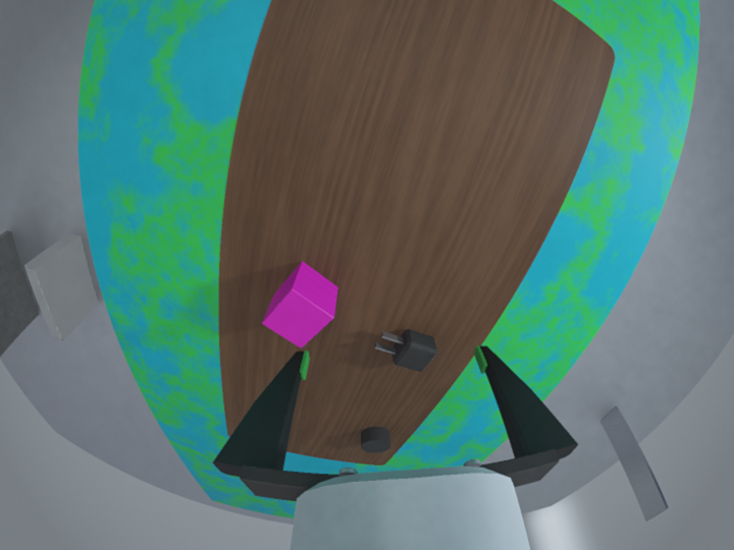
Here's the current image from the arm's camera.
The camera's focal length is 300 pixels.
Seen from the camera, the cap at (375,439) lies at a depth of 300 millimetres.
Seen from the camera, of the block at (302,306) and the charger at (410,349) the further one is the charger.
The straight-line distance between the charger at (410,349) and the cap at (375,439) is 152 millimetres.
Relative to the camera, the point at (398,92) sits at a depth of 149 millimetres.
